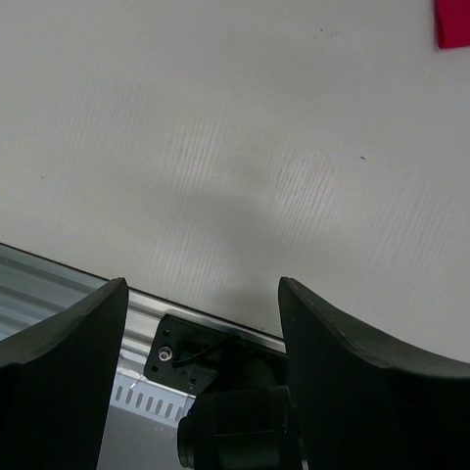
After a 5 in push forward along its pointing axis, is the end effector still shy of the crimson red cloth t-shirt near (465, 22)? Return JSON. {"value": true}
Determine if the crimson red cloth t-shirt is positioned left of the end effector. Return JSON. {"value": false}
